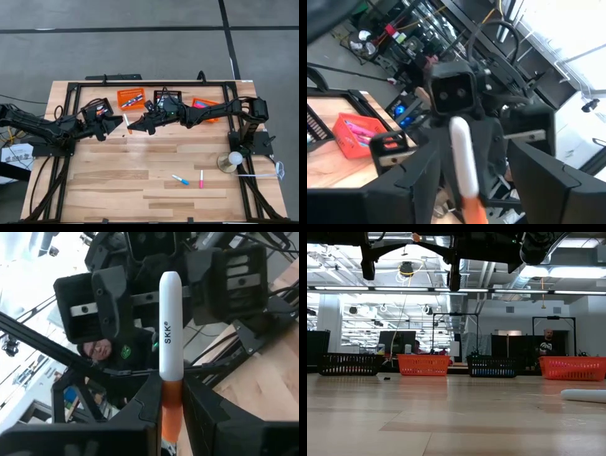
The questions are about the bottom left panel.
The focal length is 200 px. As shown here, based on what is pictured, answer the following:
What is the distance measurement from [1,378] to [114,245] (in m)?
5.377

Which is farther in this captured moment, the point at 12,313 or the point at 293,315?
the point at 12,313

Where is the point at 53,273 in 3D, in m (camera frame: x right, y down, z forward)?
(-1.763, -1.297, 3.715)

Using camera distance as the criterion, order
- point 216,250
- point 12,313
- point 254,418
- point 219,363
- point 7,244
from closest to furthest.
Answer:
point 254,418 → point 216,250 → point 219,363 → point 7,244 → point 12,313

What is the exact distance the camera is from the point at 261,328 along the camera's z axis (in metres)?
0.432

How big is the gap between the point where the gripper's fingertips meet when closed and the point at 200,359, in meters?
0.561

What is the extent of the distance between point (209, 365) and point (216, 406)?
457 mm

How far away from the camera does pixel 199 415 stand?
0.248ft

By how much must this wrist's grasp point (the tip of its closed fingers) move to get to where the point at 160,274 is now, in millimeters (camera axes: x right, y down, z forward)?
(-1, -86, 87)

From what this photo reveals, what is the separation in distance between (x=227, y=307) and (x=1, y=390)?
213.55 inches

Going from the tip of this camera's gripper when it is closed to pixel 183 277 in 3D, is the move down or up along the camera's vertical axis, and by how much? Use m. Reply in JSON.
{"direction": "up", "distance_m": 0.076}

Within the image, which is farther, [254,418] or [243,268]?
[243,268]

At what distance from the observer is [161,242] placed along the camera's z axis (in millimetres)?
194

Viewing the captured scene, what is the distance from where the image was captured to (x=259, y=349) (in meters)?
0.430

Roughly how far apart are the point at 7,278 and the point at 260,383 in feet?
13.739

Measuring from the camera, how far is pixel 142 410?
0.067 m

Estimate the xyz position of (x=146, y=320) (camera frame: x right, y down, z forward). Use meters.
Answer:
(-0.003, -0.023, 0.204)

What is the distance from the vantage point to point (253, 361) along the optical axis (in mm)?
449

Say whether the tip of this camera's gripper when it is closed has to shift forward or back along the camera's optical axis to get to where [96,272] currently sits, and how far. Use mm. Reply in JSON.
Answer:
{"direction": "forward", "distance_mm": 65}

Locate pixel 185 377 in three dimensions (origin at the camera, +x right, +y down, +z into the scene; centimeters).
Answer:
(1.8, 1.6, 10.0)

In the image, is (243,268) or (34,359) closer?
(243,268)

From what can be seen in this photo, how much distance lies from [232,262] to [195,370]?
1.203 ft

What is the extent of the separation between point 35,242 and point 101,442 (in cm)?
398.9

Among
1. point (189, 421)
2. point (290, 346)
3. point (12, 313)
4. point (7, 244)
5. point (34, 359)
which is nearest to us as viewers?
point (189, 421)

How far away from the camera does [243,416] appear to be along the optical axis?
0.062 m

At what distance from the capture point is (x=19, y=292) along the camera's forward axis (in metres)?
3.522

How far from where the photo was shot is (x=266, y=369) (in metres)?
0.405
